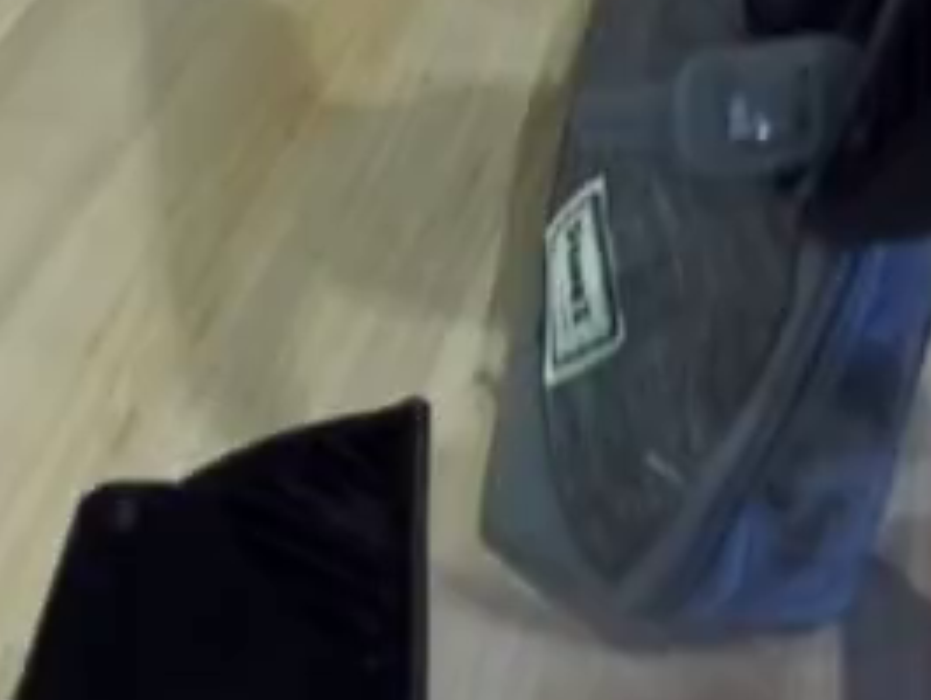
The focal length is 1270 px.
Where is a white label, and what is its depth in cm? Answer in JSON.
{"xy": [575, 278], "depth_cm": 23.7}
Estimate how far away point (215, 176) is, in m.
0.31
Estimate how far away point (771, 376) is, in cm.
19.7
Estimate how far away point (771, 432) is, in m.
0.20
